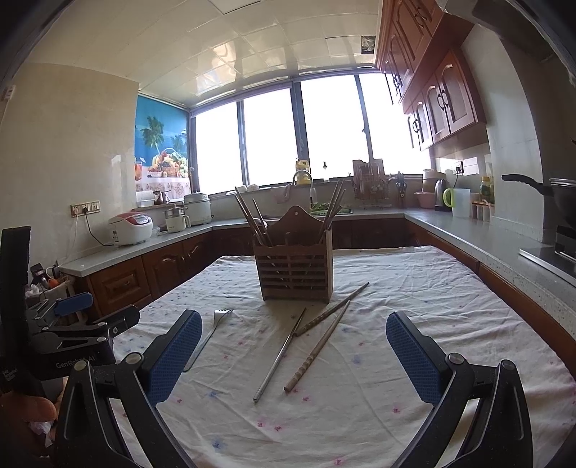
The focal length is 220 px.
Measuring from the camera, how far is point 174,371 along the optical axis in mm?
74

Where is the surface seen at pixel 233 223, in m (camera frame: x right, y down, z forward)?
(-0.476, -0.194, 1.745)

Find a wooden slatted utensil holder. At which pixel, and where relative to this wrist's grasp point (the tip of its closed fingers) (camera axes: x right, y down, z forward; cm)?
[295,272], offset (0.4, 1.2, 29.2)

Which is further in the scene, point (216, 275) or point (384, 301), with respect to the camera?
point (216, 275)

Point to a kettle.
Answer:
(441, 194)

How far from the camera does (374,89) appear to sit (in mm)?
1729

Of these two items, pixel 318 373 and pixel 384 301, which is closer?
pixel 318 373

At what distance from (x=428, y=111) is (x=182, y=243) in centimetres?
188.1

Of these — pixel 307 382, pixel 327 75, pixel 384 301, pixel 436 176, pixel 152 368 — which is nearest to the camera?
pixel 152 368

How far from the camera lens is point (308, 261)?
406 millimetres

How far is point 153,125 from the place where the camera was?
169.2cm

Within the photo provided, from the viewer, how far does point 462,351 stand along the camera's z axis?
0.670 feet

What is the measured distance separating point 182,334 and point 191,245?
150.9 centimetres

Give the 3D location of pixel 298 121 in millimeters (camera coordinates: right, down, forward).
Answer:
(63, -1281, 2009)

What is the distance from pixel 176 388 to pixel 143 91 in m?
2.531

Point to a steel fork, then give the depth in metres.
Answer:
[209, 337], 0.326 metres

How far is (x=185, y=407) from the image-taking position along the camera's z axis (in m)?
0.179

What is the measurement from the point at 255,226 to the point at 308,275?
0.142 metres

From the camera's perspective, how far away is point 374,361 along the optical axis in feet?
0.783

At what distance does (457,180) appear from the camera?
4.340 feet
